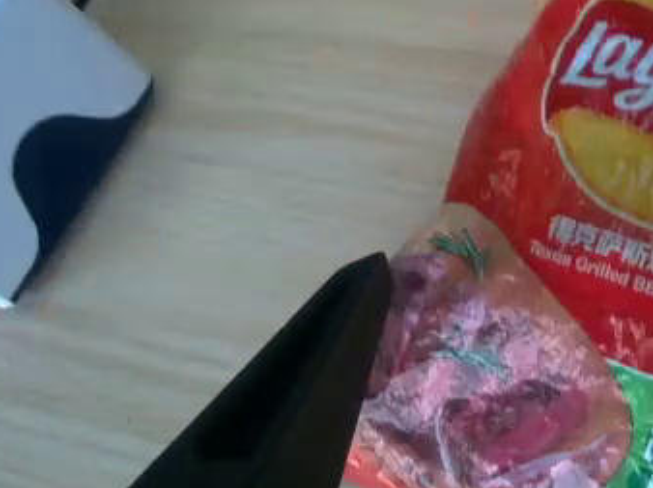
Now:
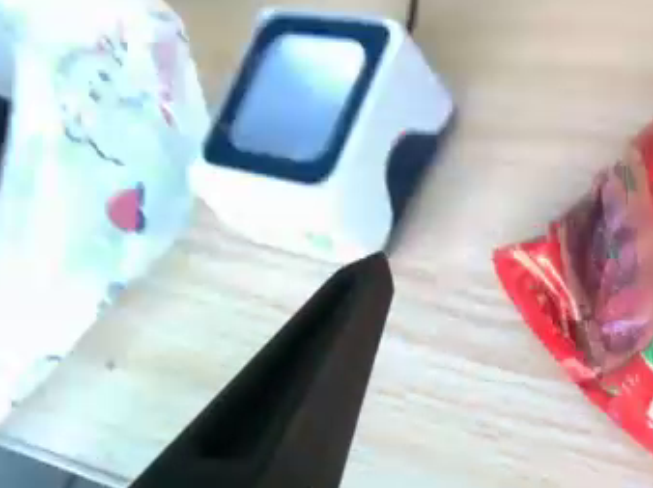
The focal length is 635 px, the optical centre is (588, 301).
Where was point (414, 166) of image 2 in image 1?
[82, 170]
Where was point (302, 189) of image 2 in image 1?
out of view
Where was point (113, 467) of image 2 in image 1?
out of view
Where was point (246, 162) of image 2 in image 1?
out of view
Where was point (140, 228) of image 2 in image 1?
out of view
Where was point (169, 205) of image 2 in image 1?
out of view
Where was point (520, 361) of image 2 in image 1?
hidden
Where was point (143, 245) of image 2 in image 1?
out of view
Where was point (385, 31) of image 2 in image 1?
out of view
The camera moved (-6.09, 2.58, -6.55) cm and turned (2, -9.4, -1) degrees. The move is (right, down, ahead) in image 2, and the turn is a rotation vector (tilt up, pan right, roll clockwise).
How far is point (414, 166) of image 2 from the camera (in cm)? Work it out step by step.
Same point in image 1: (82, 170)
Lens distortion: small
With the camera's turn undone = (82, 170) rotated by (-2, 9.4, 1) degrees = (238, 198)
Parallax in x = 238 − 414 = -176 px
Pixels from centre = 238 − 588 = -350 px
Depth = (focal length × move right − pixels from centre × move ahead) / parallax = (635 × (-6.09) − (-350) × (-6.55)) / (-176) = (-3867.15 − 2292.5) / (-176) = -6159.65 / (-176) = 35.0 cm
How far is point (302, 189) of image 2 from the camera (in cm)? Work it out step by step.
Same point in image 1: out of view, so can't triangulate
Depth ≈ 29.6 cm
